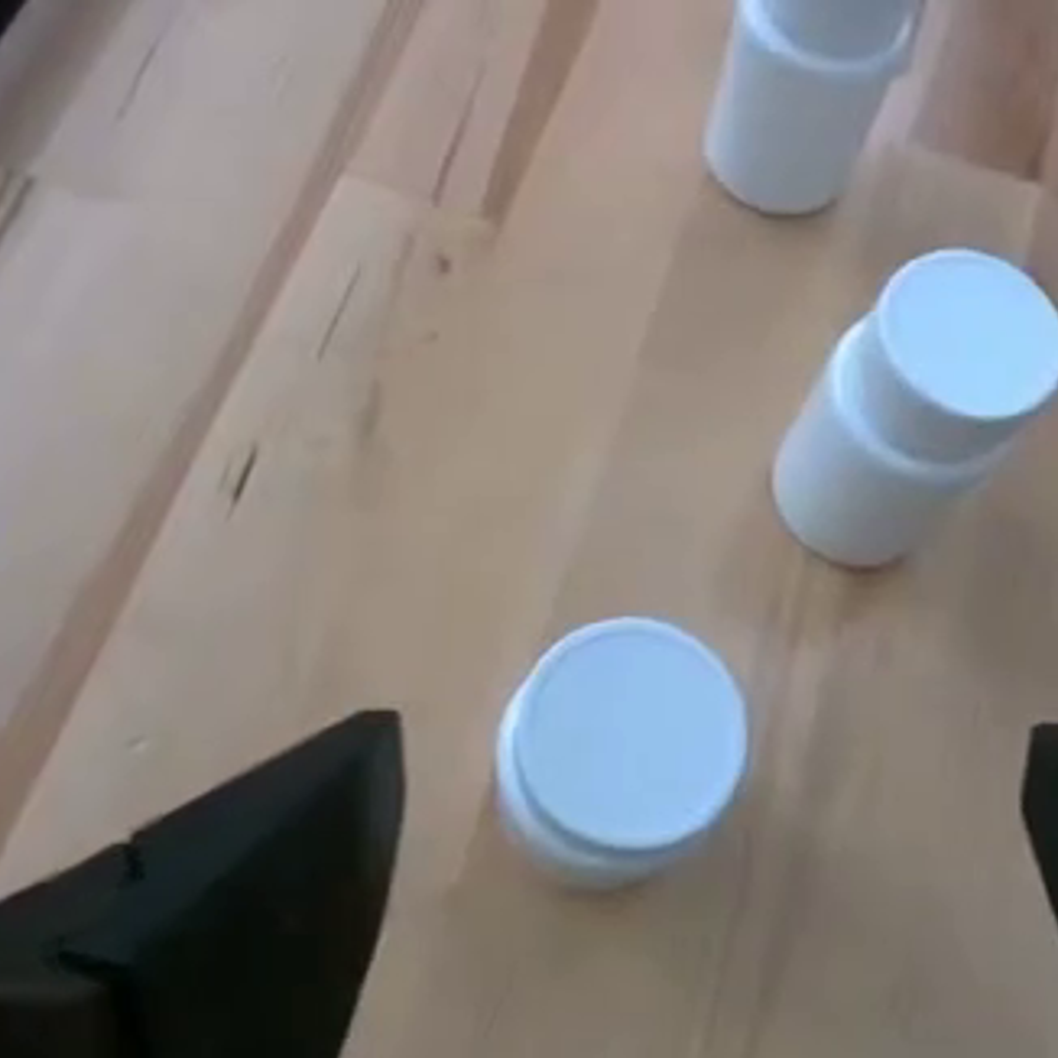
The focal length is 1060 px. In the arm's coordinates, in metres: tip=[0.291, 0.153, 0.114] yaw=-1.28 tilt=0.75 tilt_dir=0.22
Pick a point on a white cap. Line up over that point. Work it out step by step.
White cap: at (624, 735)
Spot straight below the gripper: (686, 852)
Error right in the image ~ -0.008 m
Error up in the image ~ 0.017 m
Image right, in the arm's axes = (cos(yaw), sin(yaw)) = (cos(-1.28), sin(-1.28)) = (0.287, -0.958)
Image up, in the arm's axes = (-sin(yaw), cos(yaw)) = (0.958, 0.287)
Move = error right * image right + error up * image up = -0.008 * (0.287, -0.958) + 0.017 * (0.958, 0.287) = (0.014, 0.013) m
Target = tip + move = (0.291, 0.153) + (0.014, 0.013) = (0.305, 0.166) m
Distance to move = sqrt(0.014**2 + 0.013**2) = 0.019 m
Lined up before the move (within 0.02 m)? 0.019 < 0.02, so yes
